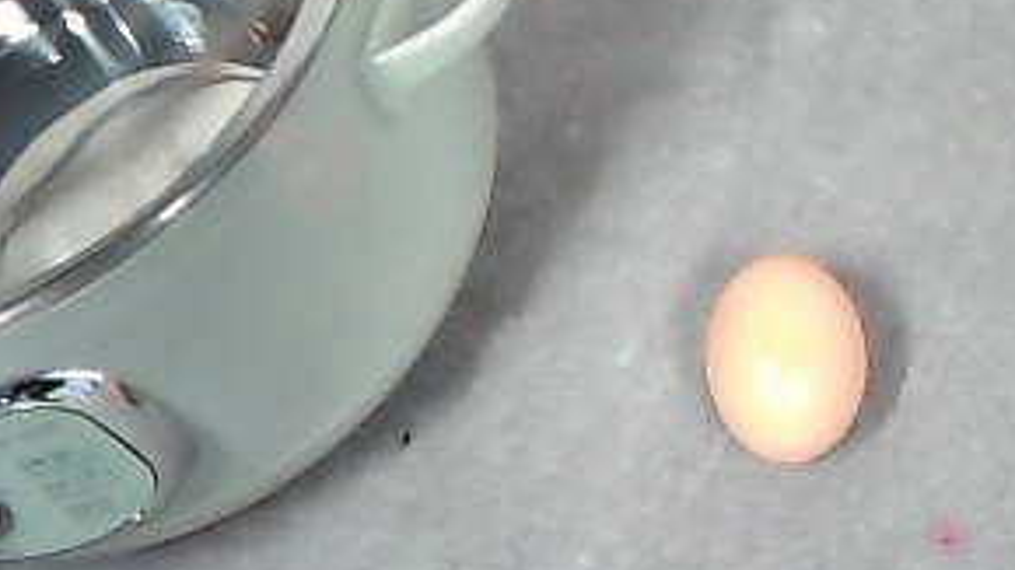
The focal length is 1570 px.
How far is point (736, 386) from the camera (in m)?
0.41
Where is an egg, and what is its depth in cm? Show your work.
Location: (785, 344)
Opposite edges: (785, 257), (785, 463)
Span in the image = 463 - 257 = 206 px
Actual span ≈ 5.5 cm
Distance from the camera = focal length · actual span / span in the image = 1570 · 5.5 / 206 = 41.9 cm
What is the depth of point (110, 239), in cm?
35.0
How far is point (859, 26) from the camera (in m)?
0.49
